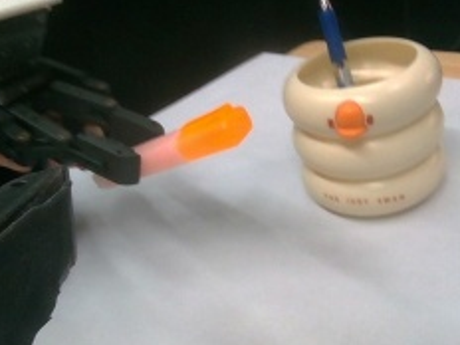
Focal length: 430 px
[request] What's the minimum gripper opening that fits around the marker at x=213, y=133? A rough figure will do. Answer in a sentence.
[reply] Measured across, the marker at x=213, y=133 comes to 2 centimetres.
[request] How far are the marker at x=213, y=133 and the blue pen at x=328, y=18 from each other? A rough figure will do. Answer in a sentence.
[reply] The vector from the marker at x=213, y=133 to the blue pen at x=328, y=18 has a length of 15 centimetres.
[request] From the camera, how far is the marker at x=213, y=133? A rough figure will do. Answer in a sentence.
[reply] The depth of the marker at x=213, y=133 is 22 centimetres.
